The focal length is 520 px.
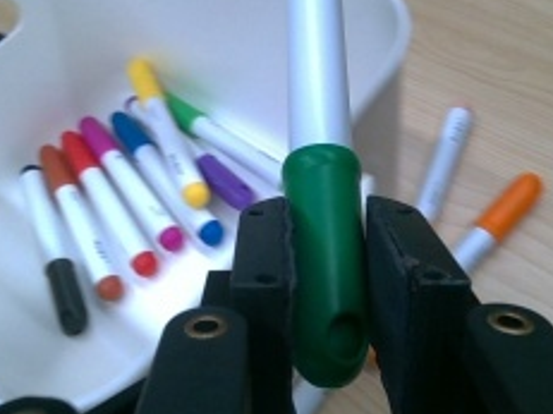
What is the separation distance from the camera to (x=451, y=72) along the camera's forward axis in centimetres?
34.6

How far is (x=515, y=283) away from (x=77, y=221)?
0.821 ft

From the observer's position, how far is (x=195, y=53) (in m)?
0.331

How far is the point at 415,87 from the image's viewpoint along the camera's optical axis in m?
0.346

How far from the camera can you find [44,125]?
14.03 inches

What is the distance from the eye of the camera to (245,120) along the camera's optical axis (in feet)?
1.119

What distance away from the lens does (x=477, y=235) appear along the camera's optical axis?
10.55 inches

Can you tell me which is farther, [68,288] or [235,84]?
[235,84]

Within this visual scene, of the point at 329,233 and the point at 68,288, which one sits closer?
the point at 329,233

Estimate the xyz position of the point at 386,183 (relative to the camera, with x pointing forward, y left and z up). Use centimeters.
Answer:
(21.8, -4.6, 1.0)

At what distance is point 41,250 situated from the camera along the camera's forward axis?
32.4 centimetres

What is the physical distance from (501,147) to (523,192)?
45mm

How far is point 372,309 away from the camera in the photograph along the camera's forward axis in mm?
90

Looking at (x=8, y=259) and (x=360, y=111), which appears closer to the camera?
(x=360, y=111)

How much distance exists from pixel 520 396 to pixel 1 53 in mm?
342

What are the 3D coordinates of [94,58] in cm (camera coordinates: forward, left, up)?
(35.9, 12.5, 10.3)

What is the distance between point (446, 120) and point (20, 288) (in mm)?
273

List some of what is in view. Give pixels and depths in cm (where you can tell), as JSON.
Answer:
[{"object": "orange-capped marker", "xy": [506, 207], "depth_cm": 27.3}, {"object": "barrel", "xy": [317, 49]}, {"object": "green cap", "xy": [324, 264], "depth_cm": 9.1}]
